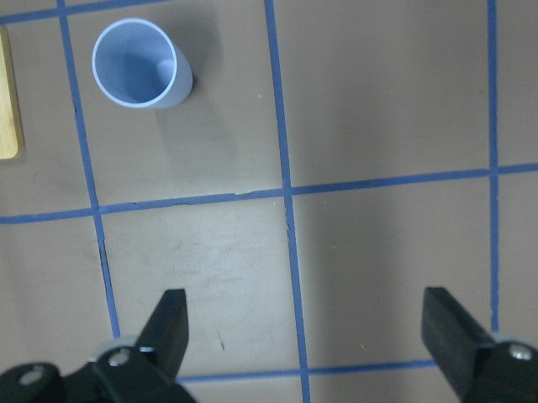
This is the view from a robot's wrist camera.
Prompt: Is the target, the cup at (x=140, y=70), left or right of where the fingers are?
Response: left

Prompt: Approach-axis distance from fingertips to the cup at (x=140, y=70), please.
Response: around 30.5 cm

Prompt: Should the gripper go up or down in the onboard camera view so it's aimed squarely at the cup at (x=140, y=70)?
Response: up

